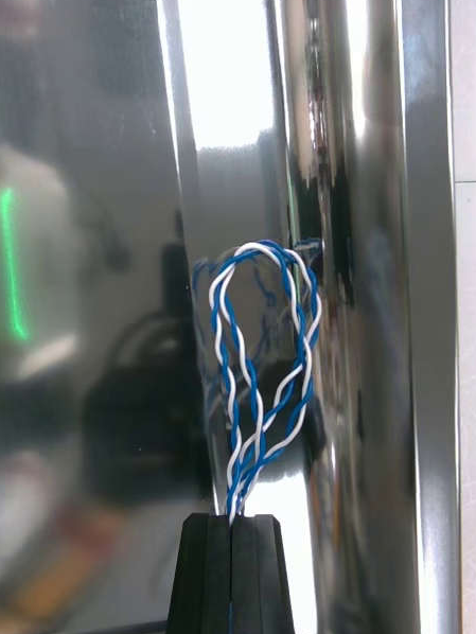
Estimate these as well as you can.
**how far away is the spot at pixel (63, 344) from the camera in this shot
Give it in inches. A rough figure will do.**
Maybe 5 in.

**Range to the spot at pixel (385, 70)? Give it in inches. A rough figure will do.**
It's roughly 4 in from the lens.

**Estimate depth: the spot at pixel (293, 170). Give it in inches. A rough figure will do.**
Close to 5 in.

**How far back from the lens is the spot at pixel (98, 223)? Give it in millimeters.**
Roughly 112 mm from the viewpoint.

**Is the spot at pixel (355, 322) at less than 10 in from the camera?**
Yes.

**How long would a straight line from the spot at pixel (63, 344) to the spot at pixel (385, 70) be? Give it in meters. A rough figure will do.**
It comes to 0.10 m.

